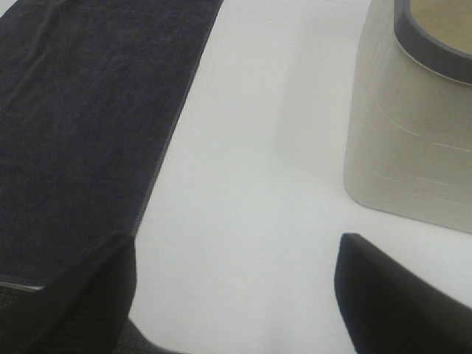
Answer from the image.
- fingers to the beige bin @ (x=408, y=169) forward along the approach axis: 7.6 in
